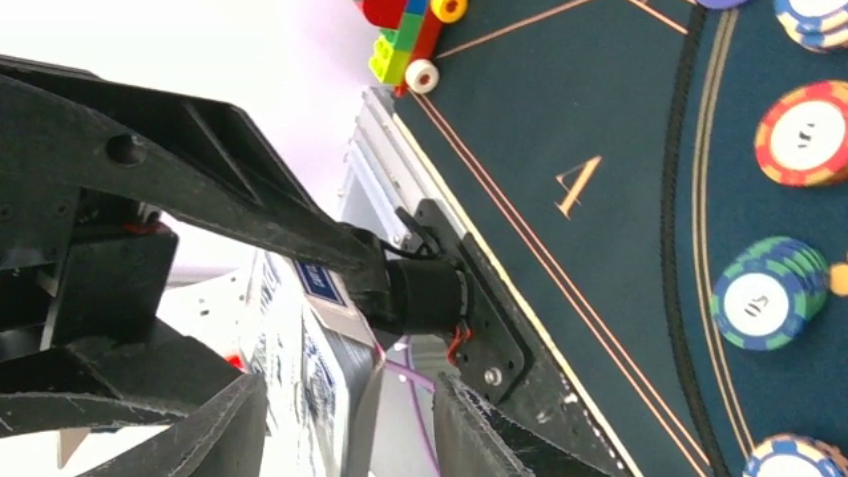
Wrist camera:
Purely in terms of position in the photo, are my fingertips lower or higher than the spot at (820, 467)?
Higher.

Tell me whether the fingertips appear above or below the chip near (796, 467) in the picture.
Above.

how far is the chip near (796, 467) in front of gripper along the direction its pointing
1.3in.

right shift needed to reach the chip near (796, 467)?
Yes.

